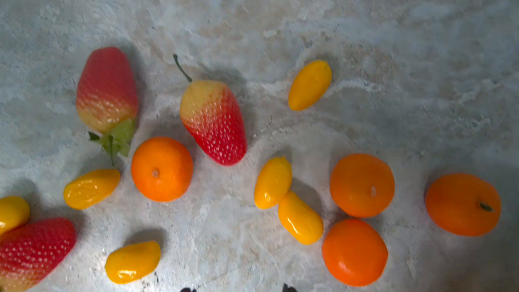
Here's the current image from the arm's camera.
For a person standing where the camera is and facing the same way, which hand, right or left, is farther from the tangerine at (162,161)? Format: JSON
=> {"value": "right"}
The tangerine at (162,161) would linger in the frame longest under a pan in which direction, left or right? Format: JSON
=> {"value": "left"}
